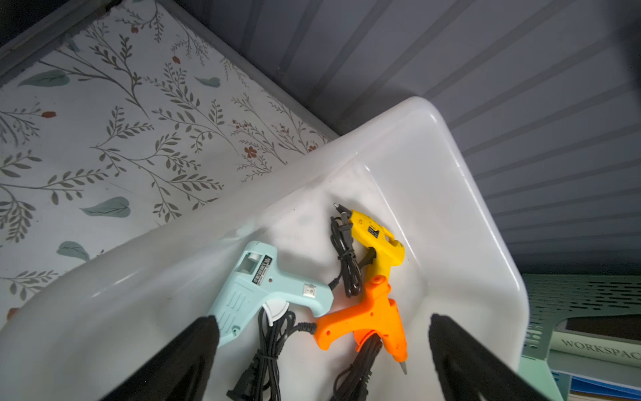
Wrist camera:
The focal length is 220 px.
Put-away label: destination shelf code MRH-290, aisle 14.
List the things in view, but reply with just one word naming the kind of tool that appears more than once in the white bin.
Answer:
Glue guns
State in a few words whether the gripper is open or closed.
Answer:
The gripper is open.
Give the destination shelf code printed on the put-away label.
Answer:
The destination shelf code is MRH-290.
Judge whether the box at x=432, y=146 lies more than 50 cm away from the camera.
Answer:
No
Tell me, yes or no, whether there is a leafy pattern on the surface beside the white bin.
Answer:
Yes, there is.
